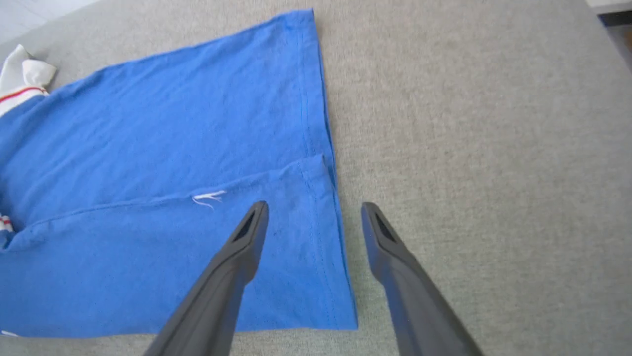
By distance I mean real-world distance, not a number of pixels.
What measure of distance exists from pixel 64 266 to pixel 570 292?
0.36 m

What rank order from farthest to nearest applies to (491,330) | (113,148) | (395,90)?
1. (113,148)
2. (395,90)
3. (491,330)

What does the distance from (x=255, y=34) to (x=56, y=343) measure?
31.3cm

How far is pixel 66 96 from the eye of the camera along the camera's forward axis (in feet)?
0.77

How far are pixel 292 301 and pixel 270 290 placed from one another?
1.6 centimetres

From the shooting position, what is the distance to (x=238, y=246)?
7.9 centimetres

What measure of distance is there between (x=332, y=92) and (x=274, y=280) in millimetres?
141

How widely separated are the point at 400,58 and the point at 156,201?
217 mm

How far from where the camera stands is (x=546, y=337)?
0.13 meters

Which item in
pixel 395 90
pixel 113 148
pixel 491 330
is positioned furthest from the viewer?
pixel 113 148

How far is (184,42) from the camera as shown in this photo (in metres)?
0.23

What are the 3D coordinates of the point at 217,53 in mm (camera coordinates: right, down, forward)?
(-87, -111, 218)

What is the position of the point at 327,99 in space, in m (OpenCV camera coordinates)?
(0.010, -0.058, 0.187)

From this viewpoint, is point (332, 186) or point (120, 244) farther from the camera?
point (120, 244)

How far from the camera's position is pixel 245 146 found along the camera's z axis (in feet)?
0.60

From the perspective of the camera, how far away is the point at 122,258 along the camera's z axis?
18.3 cm

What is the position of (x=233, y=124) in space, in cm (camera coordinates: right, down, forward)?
(-6.4, -4.0, 19.1)

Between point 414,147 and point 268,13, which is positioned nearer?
point 414,147

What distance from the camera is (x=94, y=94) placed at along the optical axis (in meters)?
0.23

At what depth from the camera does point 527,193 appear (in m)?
0.15

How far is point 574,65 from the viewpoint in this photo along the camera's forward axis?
0.17 m

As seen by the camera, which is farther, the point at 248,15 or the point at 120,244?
the point at 248,15

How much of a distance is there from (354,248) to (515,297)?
97 millimetres
